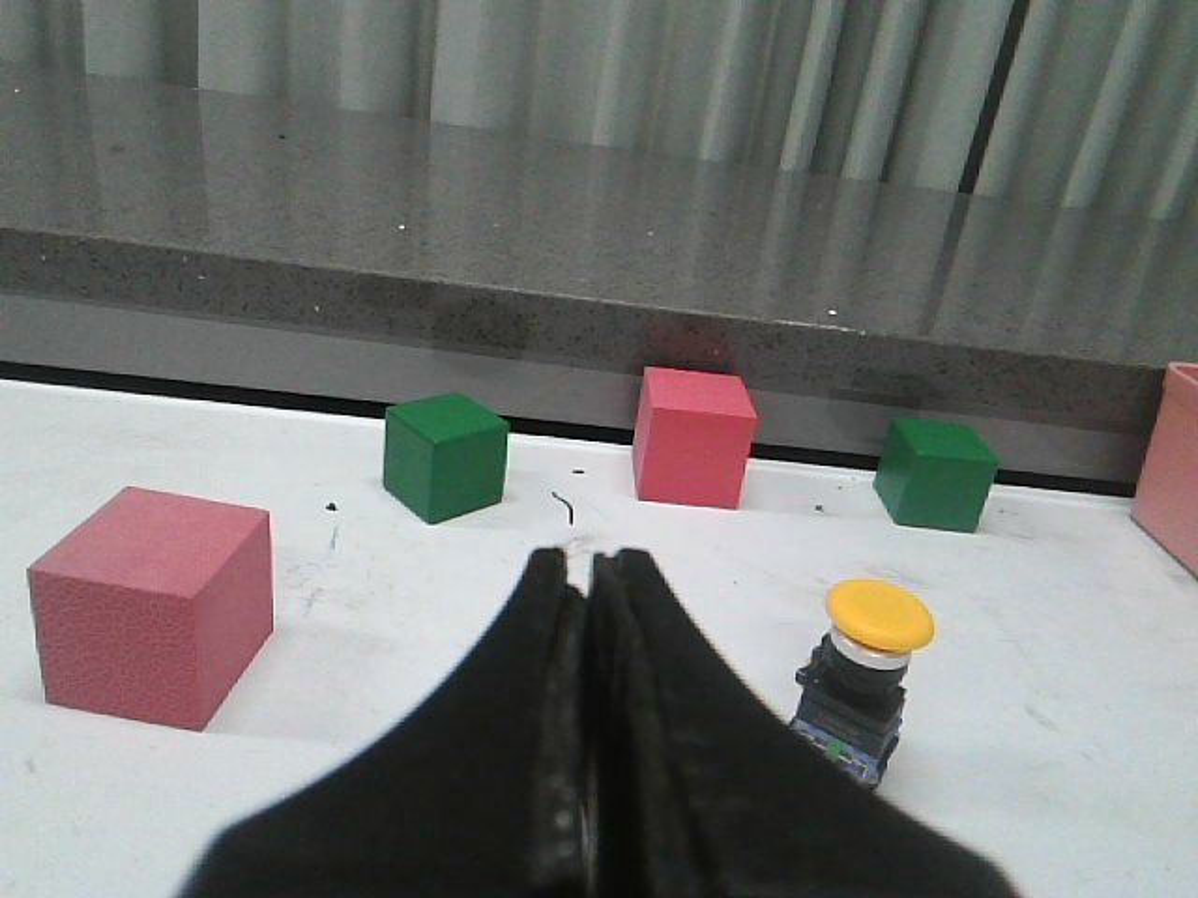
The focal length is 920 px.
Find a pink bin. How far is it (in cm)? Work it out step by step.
Position in the image: (1167, 494)
Edge pixels: (1165, 378), (1165, 547)
Apparent span = 547 - 378 = 169 px
Real span: about 10.1 cm
Distance from the camera = focal length * real span / apparent span = 920 * 10.1 / 169 = 55.0 cm
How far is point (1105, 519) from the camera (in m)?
0.582
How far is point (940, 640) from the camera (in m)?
0.439
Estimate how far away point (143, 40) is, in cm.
110.1
